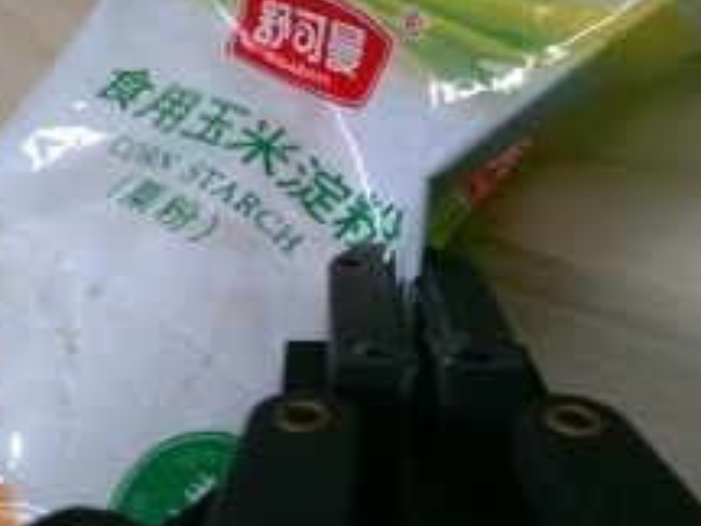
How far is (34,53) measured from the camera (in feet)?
0.681

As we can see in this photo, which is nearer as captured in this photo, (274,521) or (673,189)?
(274,521)

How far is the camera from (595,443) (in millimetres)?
66

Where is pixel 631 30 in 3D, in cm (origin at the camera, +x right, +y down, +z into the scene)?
(3.5, -2.9, 8.8)

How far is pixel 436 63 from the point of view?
3.91 inches

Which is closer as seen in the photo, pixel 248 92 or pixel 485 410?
pixel 485 410

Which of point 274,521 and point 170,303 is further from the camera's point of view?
point 170,303

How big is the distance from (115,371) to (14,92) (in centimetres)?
14.8

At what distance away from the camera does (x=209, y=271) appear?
9.7cm

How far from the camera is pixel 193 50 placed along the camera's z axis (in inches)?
5.00

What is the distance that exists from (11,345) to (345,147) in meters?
0.056

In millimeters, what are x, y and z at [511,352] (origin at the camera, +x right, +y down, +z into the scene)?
(17, 9, 76)

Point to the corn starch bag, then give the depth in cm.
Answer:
(128, 235), 10.3 cm

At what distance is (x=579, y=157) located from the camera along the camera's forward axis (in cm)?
13.2

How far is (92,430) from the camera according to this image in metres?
0.089

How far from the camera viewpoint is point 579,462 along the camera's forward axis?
0.063 meters

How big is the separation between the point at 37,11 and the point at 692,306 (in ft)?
0.661
